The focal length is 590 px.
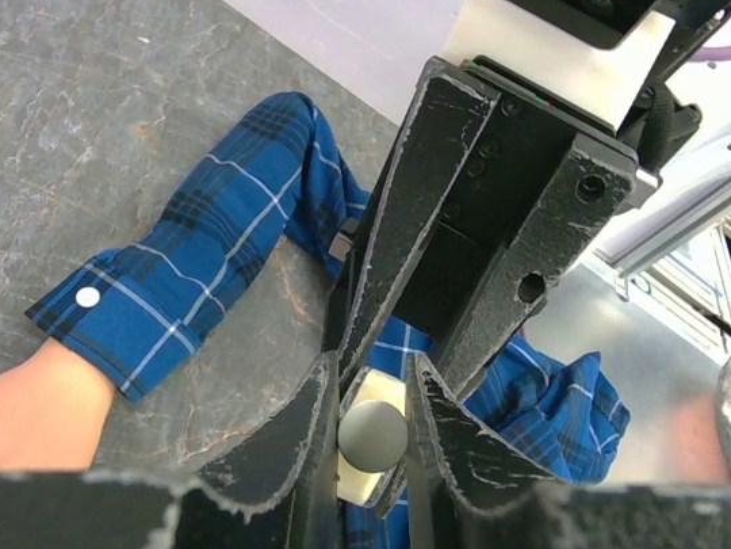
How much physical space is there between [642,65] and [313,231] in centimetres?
36.1

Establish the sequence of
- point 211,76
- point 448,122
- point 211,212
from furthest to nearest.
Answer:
point 211,76 > point 211,212 > point 448,122

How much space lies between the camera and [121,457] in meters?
0.35

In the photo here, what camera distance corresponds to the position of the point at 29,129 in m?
0.45

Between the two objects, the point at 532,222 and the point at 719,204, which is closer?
the point at 532,222

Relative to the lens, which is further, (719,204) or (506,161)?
(719,204)

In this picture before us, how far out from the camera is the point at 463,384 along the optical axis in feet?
0.57

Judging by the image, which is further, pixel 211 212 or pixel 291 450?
pixel 211 212

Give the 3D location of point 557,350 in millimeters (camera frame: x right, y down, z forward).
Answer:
(213, 84, 640)

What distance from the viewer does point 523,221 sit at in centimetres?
17.3

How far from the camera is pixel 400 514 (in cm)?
40.6

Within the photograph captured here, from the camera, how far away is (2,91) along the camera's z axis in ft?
1.50

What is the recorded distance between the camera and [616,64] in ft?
0.58

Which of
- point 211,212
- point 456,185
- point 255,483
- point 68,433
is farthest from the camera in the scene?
point 211,212

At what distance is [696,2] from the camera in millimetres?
148

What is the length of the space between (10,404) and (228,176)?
0.754 feet

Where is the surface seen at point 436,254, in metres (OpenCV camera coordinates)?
(0.025, -0.007, 0.207)

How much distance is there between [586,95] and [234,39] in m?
0.56

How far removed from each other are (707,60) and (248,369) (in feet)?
1.15

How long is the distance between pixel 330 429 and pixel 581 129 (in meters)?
0.12

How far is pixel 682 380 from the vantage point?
0.75m

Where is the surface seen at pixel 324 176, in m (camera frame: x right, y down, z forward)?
(-0.036, -0.085, 0.518)

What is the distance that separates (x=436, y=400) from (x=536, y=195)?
0.09m
